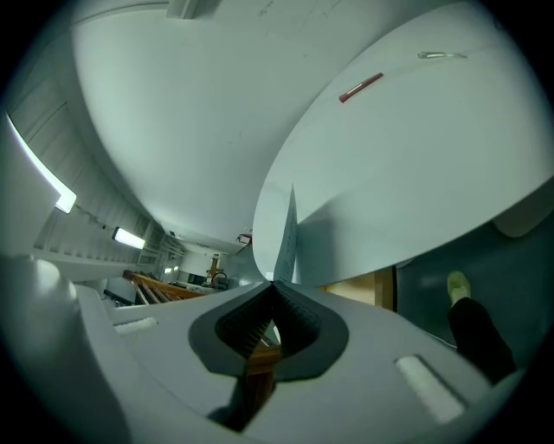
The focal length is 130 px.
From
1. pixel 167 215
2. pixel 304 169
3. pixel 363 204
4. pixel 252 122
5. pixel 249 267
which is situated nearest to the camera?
pixel 363 204

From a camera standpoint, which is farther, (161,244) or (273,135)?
(161,244)

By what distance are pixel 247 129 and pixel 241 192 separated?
0.540 metres

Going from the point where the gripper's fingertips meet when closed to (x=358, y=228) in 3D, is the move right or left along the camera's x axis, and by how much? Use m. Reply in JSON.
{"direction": "right", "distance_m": 0.110}

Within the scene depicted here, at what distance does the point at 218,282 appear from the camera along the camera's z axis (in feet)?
10.844

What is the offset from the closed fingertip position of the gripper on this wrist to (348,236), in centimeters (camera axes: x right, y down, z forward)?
(10.2, -3.0, 4.8)

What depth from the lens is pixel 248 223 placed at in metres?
1.544

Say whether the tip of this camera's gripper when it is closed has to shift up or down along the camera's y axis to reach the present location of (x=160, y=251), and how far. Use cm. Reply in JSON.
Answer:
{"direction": "down", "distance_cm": 94.6}

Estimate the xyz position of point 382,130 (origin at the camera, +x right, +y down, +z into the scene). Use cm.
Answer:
(16.1, -13.2, 14.1)

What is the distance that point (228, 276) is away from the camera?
3416 mm

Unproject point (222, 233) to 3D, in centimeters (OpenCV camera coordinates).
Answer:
(-88.5, 25.4, 210.0)

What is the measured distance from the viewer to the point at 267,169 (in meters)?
0.760

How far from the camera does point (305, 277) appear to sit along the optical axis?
0.640 ft

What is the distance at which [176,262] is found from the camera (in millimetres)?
4322

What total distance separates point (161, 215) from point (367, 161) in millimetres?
2654

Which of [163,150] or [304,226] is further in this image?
[163,150]

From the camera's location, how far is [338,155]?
0.216m

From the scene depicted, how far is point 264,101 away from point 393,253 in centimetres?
60.6

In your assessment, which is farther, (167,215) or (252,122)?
(167,215)

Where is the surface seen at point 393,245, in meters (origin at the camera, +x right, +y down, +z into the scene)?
(0.118, 0.027, 0.103)

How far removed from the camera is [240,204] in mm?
1173

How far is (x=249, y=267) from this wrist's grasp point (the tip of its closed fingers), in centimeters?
247.1

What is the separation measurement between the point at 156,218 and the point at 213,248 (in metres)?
1.712

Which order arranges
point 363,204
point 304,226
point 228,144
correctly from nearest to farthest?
point 363,204 < point 304,226 < point 228,144

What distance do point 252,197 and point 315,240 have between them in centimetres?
91.0

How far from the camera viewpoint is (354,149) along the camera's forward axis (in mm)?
185

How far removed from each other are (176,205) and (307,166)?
168.8 cm
